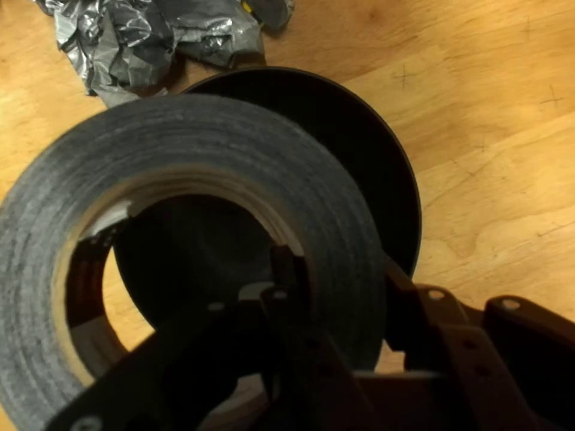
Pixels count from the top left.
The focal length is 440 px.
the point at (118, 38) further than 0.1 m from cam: Yes.
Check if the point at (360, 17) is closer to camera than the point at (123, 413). No.
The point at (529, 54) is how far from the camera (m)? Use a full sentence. The scene depth at the point at (529, 54) is 0.313 m.
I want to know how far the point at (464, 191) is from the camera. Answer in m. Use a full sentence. The distance between the camera and the point at (464, 191) comes out to 0.323 m.
